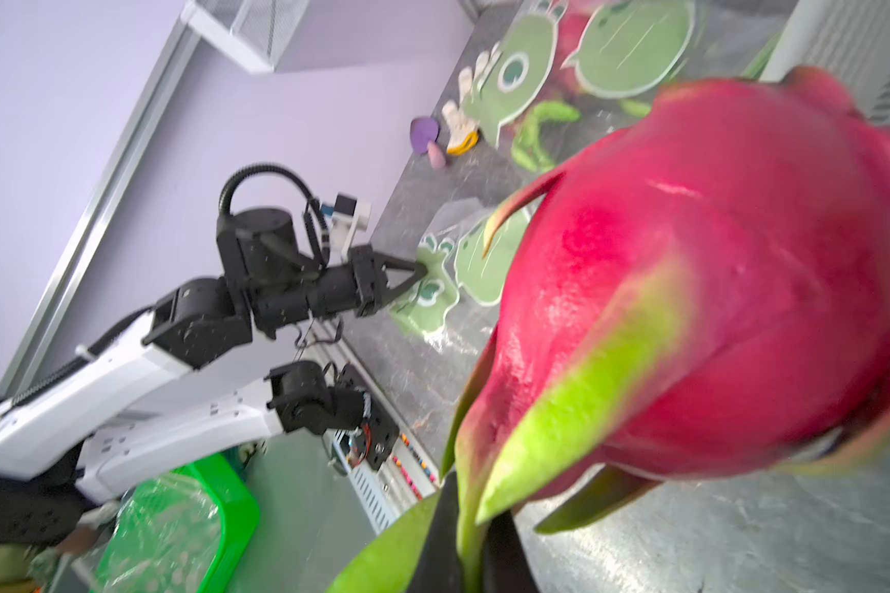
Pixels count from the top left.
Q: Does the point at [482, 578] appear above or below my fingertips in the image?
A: In the image, the point at [482, 578] is below the fingertips.
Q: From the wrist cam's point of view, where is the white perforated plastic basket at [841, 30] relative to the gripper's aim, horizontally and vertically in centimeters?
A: Correction is 26.0cm to the right and 13.7cm up.
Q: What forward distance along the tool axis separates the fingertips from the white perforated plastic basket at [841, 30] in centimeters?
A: Estimated 23.2cm.
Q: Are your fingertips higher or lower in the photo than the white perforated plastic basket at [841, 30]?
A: The fingertips are lower in the photo.
